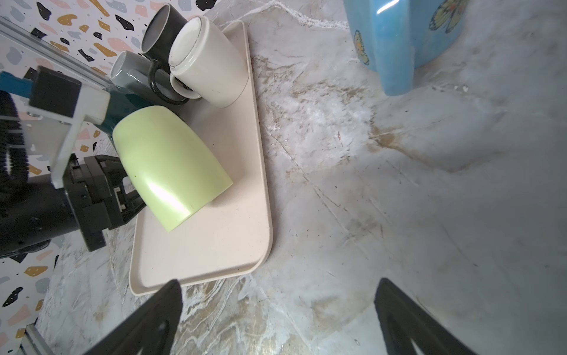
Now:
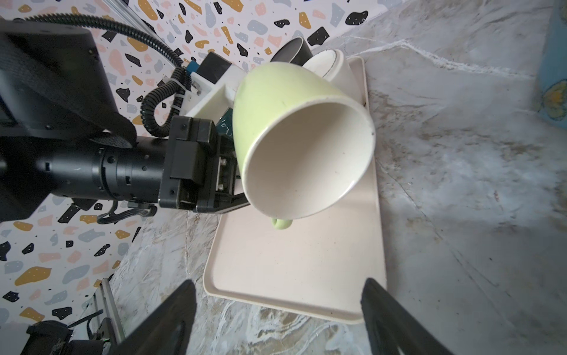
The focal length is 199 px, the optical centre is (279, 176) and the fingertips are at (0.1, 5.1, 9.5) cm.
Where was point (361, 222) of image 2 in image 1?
[254, 184]
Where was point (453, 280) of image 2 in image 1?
[315, 211]
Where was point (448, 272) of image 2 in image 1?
[312, 206]
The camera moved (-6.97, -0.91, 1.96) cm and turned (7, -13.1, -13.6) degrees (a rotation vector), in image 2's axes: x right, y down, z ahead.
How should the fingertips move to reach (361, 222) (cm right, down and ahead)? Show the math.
Match in image 1: (254, 184)
Lens distortion: small
Corrected for the turn = (254, 184) rotated by (-7, 13.1, 13.6) degrees = (295, 208)
Shift in x = 295 − 361 = -66 px
Pixels from centre = 295 − 279 = 16 px
Depth = (focal length × move right − pixels from centre × move ahead) ÷ shift = (199 × (-6.97) − 16 × 1.96) ÷ (-66) = (-1387.03 − 31.36) ÷ (-66) = -1418.39 ÷ (-66) = 21.5 cm
Right of the camera ≈ 8.9 cm
Down from the camera ≈ 4.6 cm
Offset = (right, down, depth) − fingertips = (8.9, 4.6, 21.5) − (0.1, 5.1, 9.5) = (8.8, -0.5, 12.0) cm
Is that point where the fingertips would close? no
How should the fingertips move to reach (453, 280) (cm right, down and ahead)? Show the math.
Match in image 1: (315, 211)
Lens distortion: small
Corrected for the turn = (315, 211) rotated by (-7, 13.1, 13.6) degrees = (353, 254)
Shift in x = 353 − 453 = -100 px
Pixels from centre = 353 − 279 = 74 px
Depth = (focal length × move right − pixels from centre × move ahead) ÷ shift = (199 × (-6.97) − 74 × 1.96) ÷ (-100) = (-1387.03 − 145.04) ÷ (-100) = -1532.07 ÷ (-100) = 15.3 cm
Right of the camera ≈ 13.4 cm
Down from the camera ≈ 7.5 cm
Offset = (right, down, depth) − fingertips = (13.4, 7.5, 15.3) − (0.1, 5.1, 9.5) = (13.3, 2.4, 5.8) cm
Is that point where the fingertips would close? no
